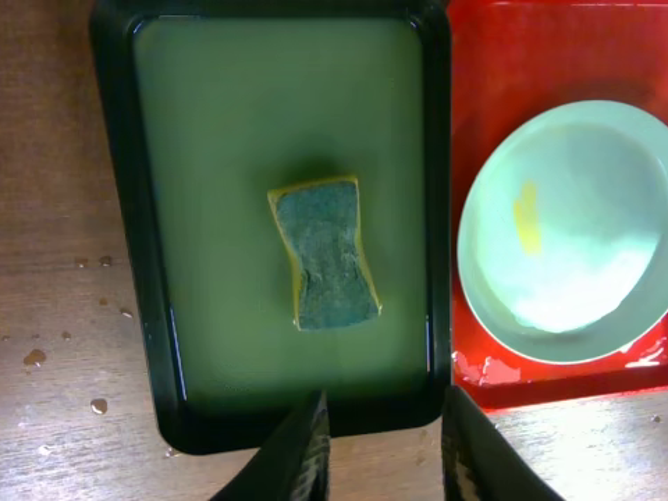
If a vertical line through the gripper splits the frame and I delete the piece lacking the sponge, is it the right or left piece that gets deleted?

right

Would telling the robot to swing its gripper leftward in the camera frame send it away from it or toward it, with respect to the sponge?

toward it

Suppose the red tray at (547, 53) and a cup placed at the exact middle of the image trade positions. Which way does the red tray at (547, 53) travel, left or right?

left

